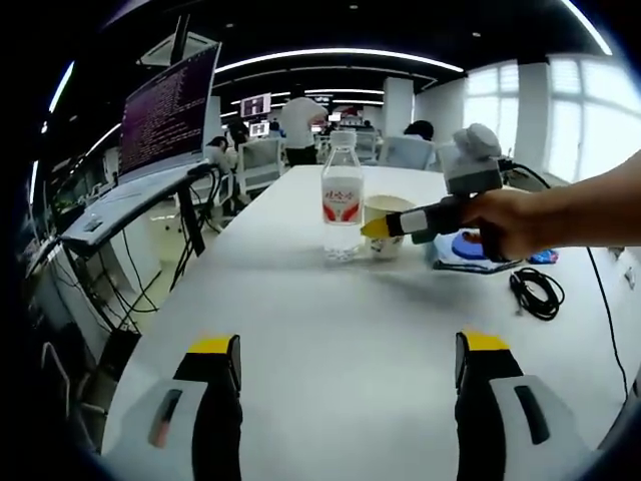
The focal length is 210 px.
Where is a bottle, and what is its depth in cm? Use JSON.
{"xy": [342, 182], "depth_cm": 24.5}
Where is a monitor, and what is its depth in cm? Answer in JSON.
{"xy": [254, 105], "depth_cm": 251.8}
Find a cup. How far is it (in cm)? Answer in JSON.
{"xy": [384, 248], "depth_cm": 29.5}
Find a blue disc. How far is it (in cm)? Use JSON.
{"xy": [471, 251], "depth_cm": 31.3}
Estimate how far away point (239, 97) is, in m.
4.26
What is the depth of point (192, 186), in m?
1.53
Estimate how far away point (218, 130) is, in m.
4.14
